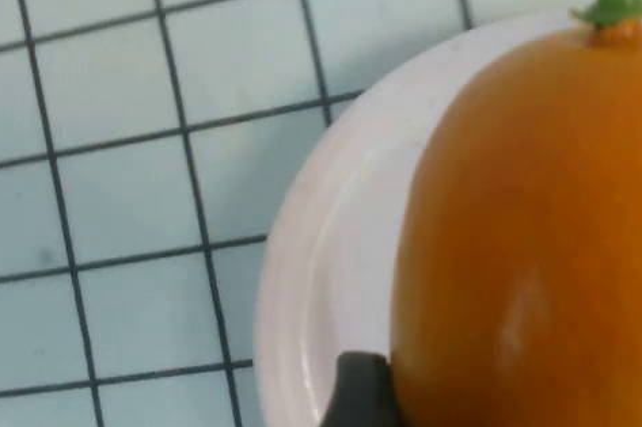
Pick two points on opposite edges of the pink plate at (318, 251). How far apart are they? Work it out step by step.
Physical size: about 12.7 cm
Edges: (260, 403), (483, 26)
Apparent size = sqrt((483 - 260)^2 + (403 - 26)^2) = 438 px
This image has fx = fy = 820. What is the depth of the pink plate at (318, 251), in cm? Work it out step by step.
Depth = focal length * physical size / apparent size = 820 * 12.7 / 438 = 23.8 cm
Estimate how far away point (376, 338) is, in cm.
25.5
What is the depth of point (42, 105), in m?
0.284
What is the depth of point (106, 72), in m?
0.279
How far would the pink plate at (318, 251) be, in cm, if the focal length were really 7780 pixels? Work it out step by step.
Depth = focal length * physical size / apparent size = 7780 * 12.7 / 438 = 225.6 cm
